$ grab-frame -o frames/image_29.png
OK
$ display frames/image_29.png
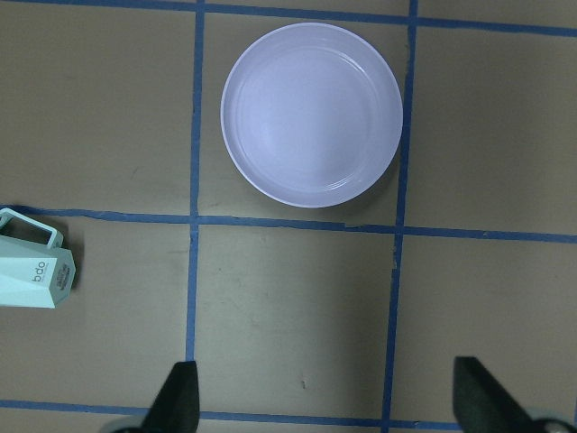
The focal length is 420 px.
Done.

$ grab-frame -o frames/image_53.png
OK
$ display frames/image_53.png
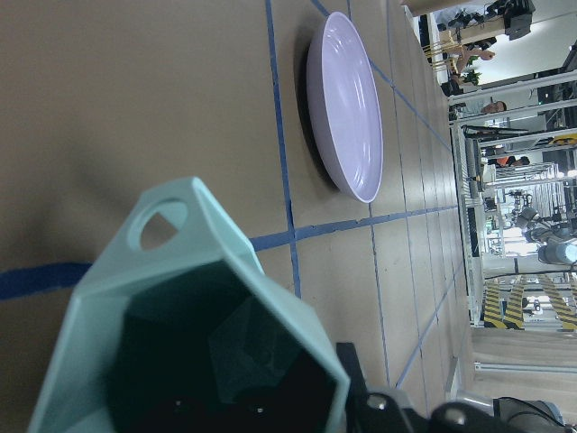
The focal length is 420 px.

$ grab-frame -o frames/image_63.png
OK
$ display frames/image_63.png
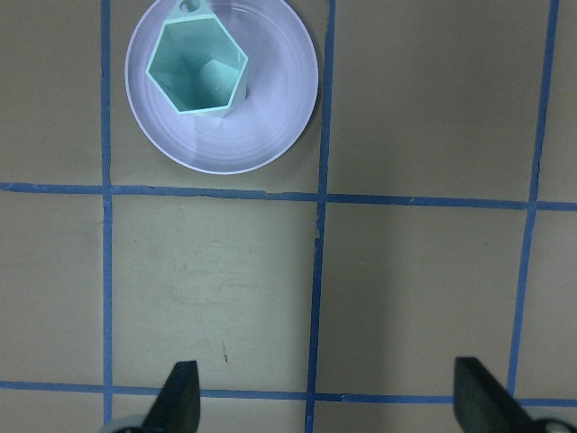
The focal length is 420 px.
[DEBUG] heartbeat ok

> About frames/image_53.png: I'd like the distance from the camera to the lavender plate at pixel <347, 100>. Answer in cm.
about 49.1 cm
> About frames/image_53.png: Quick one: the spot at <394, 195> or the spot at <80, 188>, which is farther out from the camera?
the spot at <394, 195>
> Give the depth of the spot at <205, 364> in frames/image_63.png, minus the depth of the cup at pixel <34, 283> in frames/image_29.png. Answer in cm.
6.8 cm
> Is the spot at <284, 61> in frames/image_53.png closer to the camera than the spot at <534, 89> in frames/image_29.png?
yes
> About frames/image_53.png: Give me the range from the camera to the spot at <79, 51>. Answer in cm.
about 17.6 cm
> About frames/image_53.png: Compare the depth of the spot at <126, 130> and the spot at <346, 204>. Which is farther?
the spot at <346, 204>
